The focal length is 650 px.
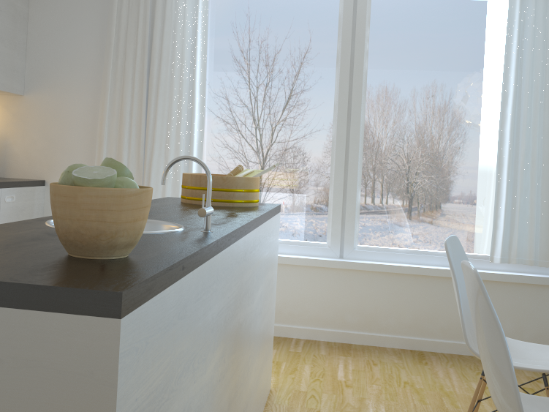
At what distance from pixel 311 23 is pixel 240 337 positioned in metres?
2.78

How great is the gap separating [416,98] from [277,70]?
37.4 inches

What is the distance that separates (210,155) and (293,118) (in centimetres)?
63

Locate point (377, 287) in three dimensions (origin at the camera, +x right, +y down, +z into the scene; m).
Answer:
(0.67, 0.53, 4.34)

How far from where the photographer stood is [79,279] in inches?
40.7

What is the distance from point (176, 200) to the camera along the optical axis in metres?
3.18

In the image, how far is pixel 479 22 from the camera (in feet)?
14.0

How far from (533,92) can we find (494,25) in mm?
531

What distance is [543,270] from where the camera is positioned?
4.28m

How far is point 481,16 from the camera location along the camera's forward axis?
14.0ft

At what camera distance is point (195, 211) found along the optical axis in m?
2.57

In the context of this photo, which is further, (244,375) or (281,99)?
(281,99)

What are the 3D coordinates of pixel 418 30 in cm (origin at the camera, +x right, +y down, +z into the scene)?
(96, -117, 430)

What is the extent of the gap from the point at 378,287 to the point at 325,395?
3.76 ft

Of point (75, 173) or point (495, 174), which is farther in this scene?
point (495, 174)

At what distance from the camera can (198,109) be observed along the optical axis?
4358mm

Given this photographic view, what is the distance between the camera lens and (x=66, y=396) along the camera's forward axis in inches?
38.6

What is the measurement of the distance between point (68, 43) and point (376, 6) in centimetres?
217

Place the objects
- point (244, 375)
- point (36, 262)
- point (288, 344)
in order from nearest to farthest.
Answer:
point (36, 262)
point (244, 375)
point (288, 344)

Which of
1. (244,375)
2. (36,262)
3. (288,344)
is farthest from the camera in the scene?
(288,344)

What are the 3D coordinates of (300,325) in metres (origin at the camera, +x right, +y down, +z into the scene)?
(0.17, 0.79, 4.41)

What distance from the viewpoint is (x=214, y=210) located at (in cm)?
267

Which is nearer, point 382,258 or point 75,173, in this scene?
point 75,173
